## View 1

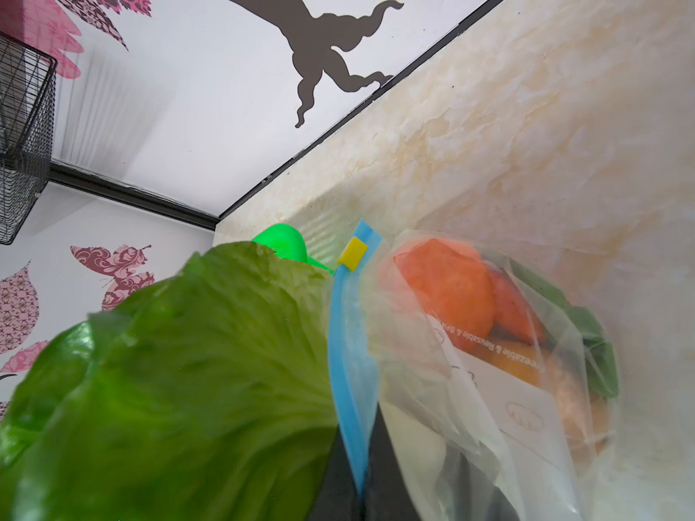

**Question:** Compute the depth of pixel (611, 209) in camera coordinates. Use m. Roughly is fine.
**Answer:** About 0.19 m.

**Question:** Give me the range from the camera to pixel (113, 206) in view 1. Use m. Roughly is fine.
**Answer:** Somewhere near 0.72 m.

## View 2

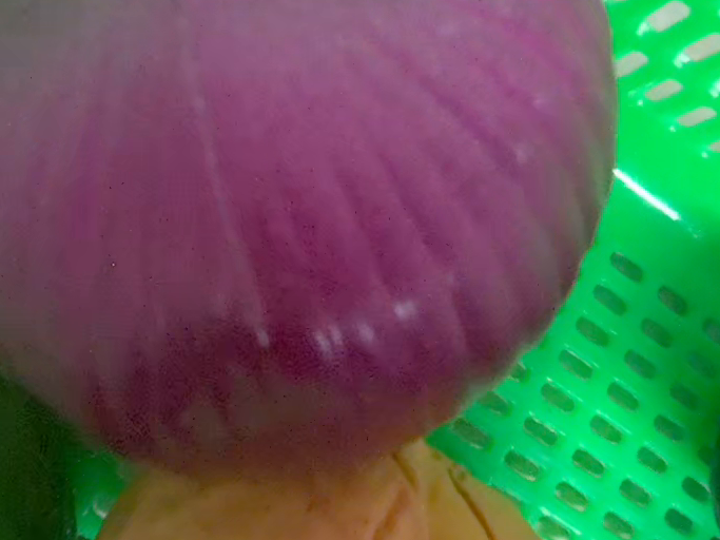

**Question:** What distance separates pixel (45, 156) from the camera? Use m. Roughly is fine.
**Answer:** Close to 0.06 m.

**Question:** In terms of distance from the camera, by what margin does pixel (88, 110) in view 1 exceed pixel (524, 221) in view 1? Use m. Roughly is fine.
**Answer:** Something like 0.29 m.

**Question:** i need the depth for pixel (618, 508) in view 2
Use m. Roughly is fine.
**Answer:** About 0.13 m from the camera.

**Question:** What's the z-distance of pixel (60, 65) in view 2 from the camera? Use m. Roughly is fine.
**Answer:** Somewhere near 0.06 m.

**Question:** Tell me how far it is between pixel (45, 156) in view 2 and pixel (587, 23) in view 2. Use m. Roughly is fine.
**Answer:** It comes to 0.05 m.

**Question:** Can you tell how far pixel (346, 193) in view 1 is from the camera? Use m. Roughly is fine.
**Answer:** The camera is 0.41 m from pixel (346, 193) in view 1.

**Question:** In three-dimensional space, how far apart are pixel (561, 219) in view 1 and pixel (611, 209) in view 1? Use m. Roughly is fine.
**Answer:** The distance is about 0.03 m.

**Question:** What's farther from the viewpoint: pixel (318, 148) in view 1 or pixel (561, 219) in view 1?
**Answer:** Pixel (318, 148) in view 1, I'd say.

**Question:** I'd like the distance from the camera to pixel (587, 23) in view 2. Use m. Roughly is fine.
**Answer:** That's 0.07 m.

